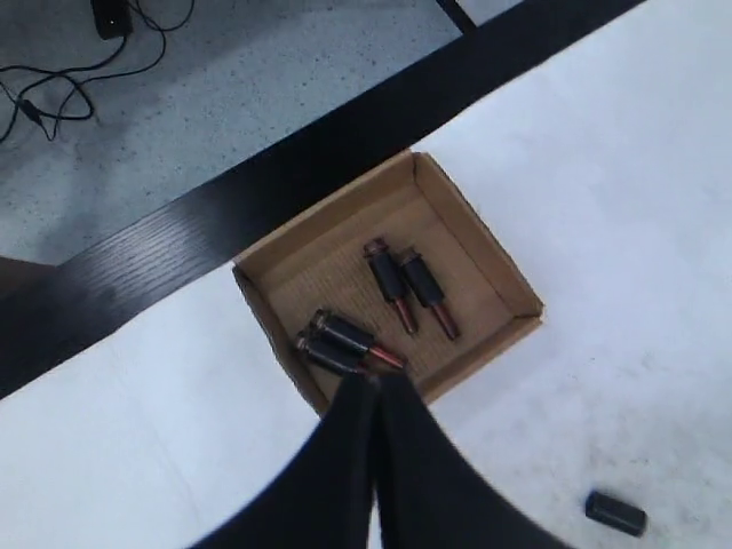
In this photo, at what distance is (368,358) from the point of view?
39.6 centimetres

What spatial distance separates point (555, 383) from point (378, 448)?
341mm

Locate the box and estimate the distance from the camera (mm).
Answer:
(480, 255), 408 mm

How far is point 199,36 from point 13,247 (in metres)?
0.602

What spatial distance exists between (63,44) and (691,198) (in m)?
1.335

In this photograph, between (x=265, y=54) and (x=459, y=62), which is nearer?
(x=459, y=62)

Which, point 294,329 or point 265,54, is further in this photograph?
point 265,54

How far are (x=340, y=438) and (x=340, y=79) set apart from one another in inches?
48.64

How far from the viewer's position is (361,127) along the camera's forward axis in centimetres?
45.5

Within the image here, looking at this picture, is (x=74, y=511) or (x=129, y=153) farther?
(x=129, y=153)

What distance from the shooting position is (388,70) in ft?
4.119

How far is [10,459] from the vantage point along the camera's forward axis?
0.394 meters

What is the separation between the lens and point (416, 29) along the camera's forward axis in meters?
1.284

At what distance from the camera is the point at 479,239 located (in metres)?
0.397

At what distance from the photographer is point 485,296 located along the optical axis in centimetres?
41.5

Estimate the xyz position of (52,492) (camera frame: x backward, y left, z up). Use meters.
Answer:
(-0.388, 0.214, -0.165)

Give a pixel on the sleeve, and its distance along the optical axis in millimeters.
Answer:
(615, 512), 366 millimeters

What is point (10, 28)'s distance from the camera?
1306 millimetres

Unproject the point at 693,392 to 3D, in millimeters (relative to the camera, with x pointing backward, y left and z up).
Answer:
(-398, -228, -100)
